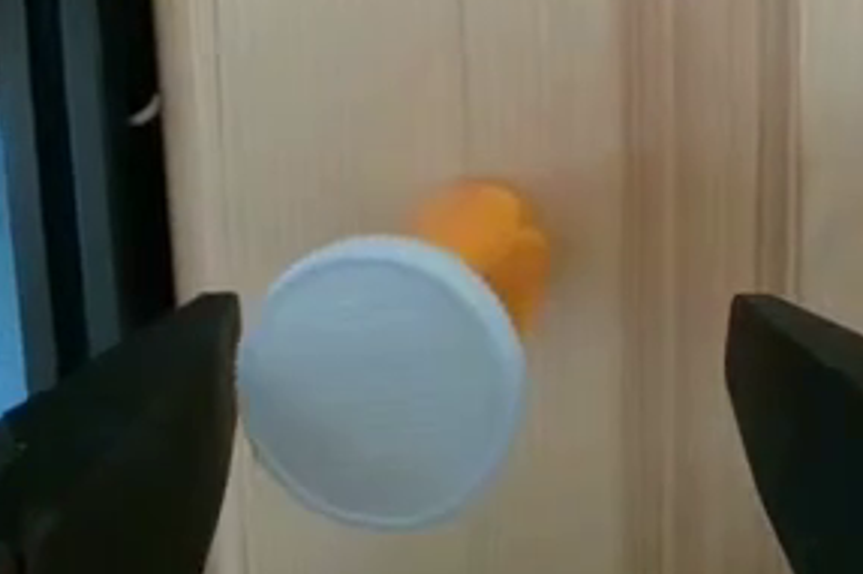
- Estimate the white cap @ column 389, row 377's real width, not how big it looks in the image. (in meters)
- 0.026 m.
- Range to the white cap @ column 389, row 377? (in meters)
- 0.091 m.
